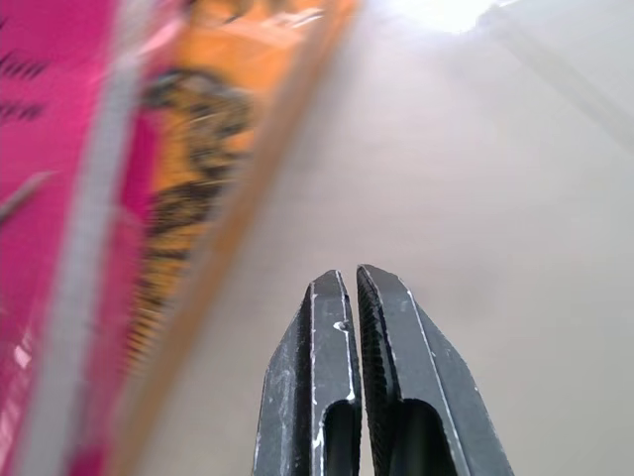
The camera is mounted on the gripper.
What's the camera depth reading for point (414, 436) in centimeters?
6.2 cm
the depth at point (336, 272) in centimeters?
8.7 cm
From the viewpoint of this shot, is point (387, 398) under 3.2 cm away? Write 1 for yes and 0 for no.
0
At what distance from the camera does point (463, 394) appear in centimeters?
6.2 cm
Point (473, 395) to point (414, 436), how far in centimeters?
1.2 cm
